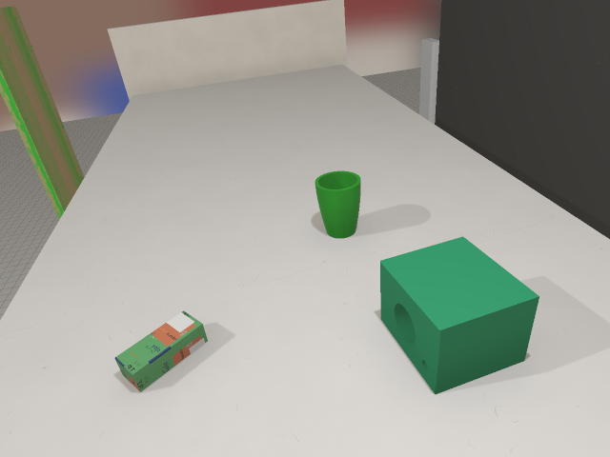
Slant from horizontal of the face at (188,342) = 90°
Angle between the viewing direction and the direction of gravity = 59°
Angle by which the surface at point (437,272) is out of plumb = 90°
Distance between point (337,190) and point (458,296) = 170 millimeters
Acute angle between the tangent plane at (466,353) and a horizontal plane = 90°
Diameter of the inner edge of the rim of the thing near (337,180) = 38 millimeters
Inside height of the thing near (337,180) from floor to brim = 53 millimeters
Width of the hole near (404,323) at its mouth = 28 millimeters
